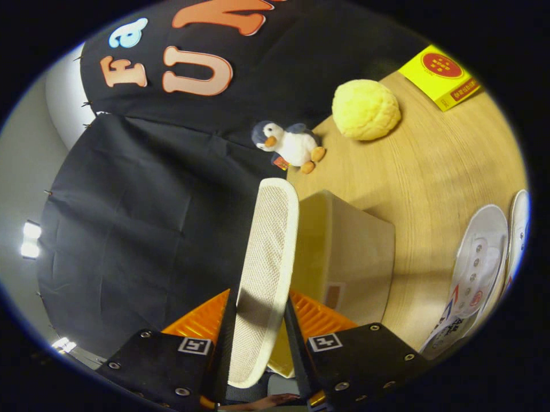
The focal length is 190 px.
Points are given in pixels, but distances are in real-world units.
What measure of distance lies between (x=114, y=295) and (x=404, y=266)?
1.10 meters

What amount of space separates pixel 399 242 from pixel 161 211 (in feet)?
2.98

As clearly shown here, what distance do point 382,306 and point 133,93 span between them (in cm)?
123.2

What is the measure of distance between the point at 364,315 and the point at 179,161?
100.6cm

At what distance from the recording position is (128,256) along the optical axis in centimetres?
65.3

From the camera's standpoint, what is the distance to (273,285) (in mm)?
120

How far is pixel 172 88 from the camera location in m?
0.57

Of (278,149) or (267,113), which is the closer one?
(278,149)

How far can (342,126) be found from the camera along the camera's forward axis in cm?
36.7

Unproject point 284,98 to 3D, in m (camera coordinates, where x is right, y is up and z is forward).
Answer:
(0.049, 0.480, 0.621)

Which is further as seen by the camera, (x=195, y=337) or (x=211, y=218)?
(x=211, y=218)

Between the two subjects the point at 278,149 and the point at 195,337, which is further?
the point at 278,149

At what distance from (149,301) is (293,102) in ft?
3.95

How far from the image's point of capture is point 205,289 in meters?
0.79

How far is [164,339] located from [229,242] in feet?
2.84

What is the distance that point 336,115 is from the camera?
36.6cm

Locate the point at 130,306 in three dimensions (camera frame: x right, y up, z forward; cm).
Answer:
(-68.8, -56.3, 58.0)

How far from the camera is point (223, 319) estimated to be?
8.9 cm

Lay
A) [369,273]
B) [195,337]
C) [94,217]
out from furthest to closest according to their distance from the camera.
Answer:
[94,217], [369,273], [195,337]

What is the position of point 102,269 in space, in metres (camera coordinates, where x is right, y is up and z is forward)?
(-0.825, -0.346, 0.564)

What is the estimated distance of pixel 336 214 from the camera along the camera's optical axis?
19.0 cm

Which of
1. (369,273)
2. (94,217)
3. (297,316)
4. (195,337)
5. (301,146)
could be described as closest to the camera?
(195,337)

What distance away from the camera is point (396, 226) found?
0.928 feet
